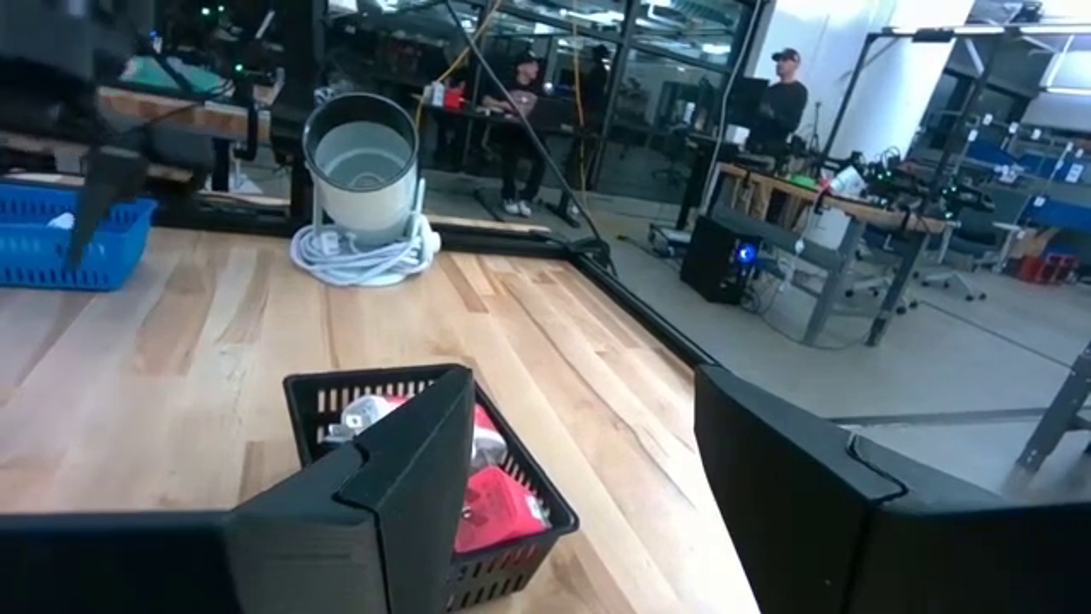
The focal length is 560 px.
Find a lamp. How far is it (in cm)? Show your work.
Location: (377, 246)
Edge pixels: (362, 285), (373, 94)
Size in pixels = √((373 − 362)² + (285 − 94)²) = 191 px
True size ≈ 20.1 cm
Depth = focal length × true size / size in pixels = 560 × 20.1 / 191 = 58.9 cm
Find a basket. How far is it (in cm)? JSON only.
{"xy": [495, 570], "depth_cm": 25.4}
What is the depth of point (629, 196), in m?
4.427
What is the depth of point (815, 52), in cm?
359.1
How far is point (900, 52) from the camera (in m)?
3.371
